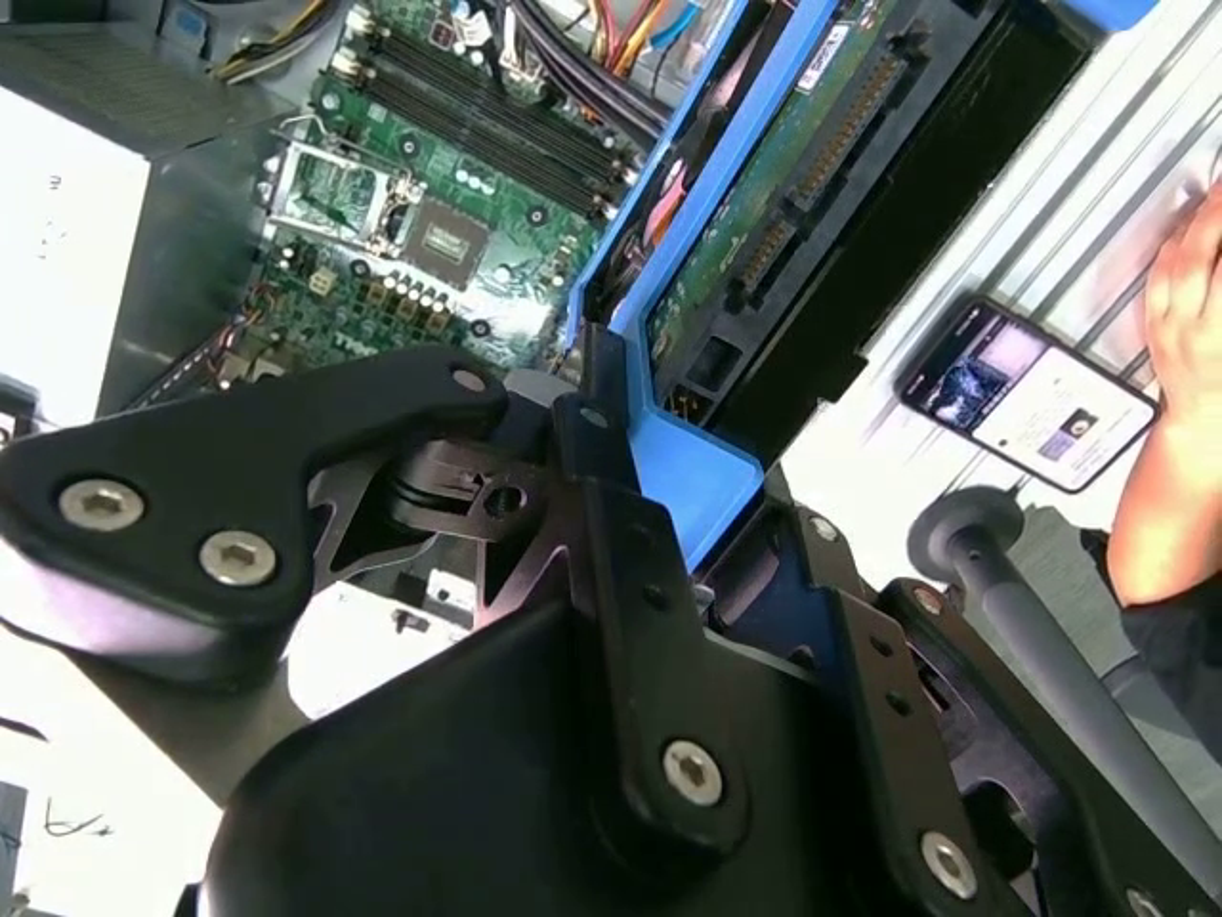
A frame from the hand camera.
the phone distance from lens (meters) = 0.466
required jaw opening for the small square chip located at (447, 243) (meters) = 0.040
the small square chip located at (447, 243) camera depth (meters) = 0.419
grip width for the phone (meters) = 0.079
